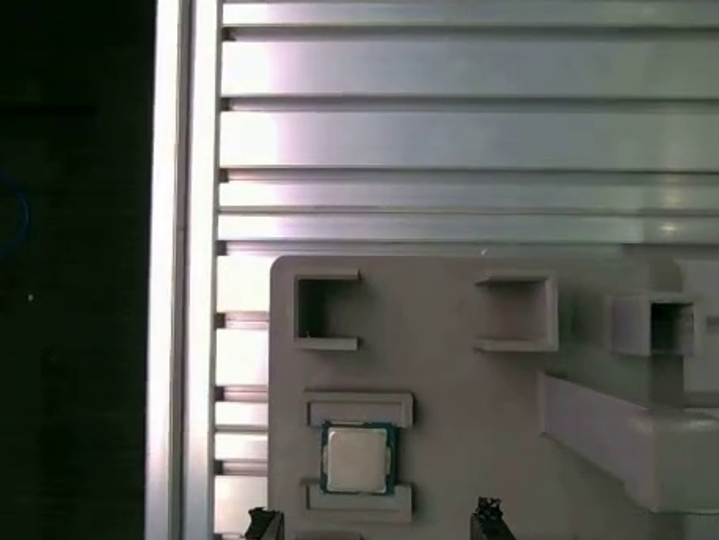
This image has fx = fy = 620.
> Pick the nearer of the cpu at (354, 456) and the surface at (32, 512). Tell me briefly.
I'd say the cpu at (354, 456).
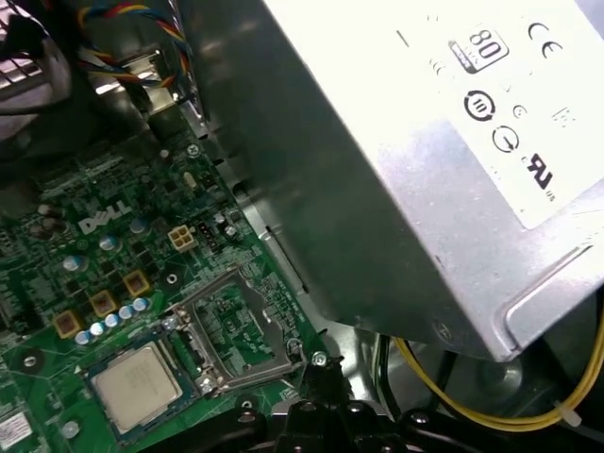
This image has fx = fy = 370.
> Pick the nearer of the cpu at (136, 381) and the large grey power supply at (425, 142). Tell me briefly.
I'd say the large grey power supply.
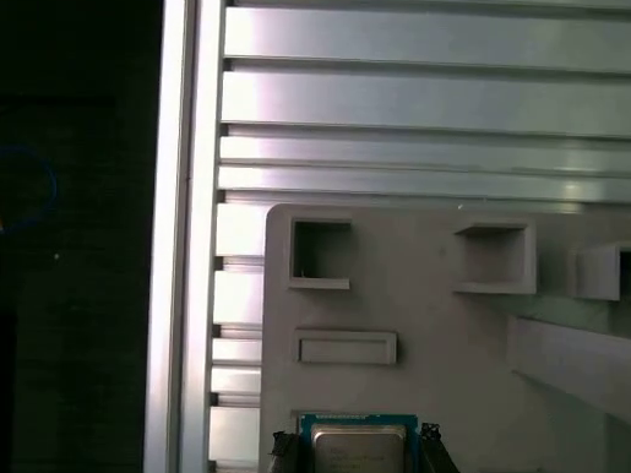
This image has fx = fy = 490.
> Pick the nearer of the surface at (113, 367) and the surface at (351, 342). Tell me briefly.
I'd say the surface at (351, 342).
